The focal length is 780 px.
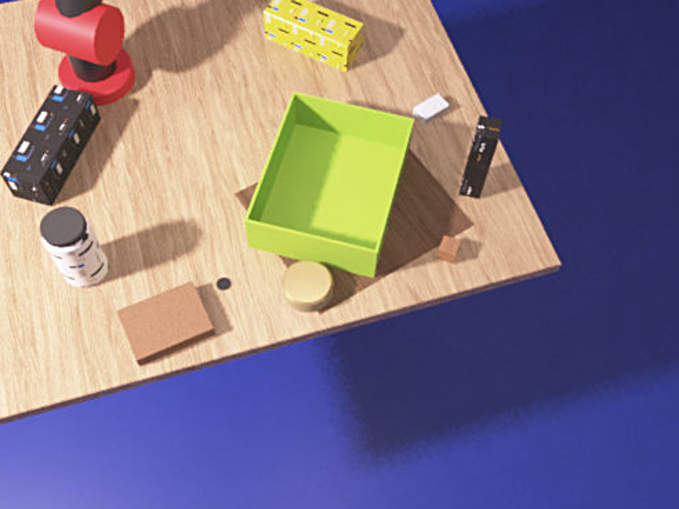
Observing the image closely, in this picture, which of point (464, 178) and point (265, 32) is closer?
point (464, 178)

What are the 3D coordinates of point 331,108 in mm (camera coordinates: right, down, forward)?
(-14, -267, 1427)

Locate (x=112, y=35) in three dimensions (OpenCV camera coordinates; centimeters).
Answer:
(-40.7, -39.4, 141.9)

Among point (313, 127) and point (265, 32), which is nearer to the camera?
point (313, 127)

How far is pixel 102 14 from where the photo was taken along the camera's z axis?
1.367 metres

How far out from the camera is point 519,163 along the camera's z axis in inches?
99.57

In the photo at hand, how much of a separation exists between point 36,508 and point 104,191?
39.10 inches

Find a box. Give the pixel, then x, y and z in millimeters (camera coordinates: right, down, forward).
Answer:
(480,156), at (240, -166, 1318)

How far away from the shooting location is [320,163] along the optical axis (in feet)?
4.755

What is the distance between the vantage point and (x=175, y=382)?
7.006ft

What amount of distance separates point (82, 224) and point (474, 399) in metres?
1.280

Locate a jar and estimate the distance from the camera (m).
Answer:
[73, 246], 1.207 m

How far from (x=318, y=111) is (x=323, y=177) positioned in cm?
12.4

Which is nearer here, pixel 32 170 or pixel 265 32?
pixel 32 170

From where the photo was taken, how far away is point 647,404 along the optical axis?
2.134 metres

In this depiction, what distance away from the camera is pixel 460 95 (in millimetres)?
1543

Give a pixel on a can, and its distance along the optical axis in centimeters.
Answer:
(307,286), 128.7 centimeters

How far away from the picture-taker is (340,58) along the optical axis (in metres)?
1.540

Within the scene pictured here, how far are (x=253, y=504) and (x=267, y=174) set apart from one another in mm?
1003

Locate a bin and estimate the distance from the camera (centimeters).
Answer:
(330, 184), 142.7 centimeters

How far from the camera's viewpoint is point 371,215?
139.6 centimetres
